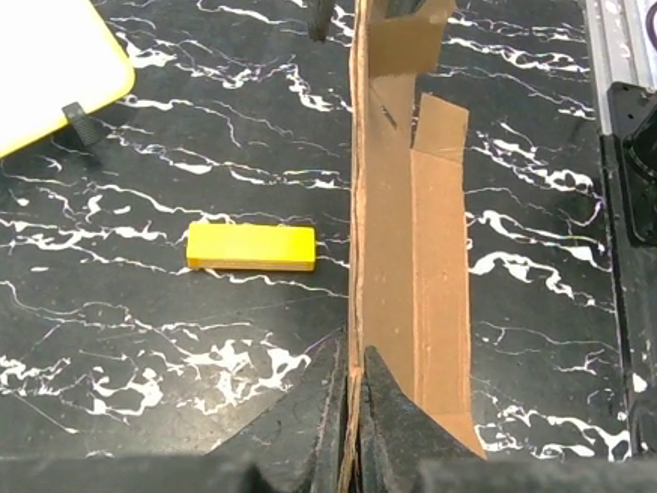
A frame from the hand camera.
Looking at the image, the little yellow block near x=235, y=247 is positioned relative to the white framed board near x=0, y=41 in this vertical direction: down.
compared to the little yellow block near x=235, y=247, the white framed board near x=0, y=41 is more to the left in this shot.
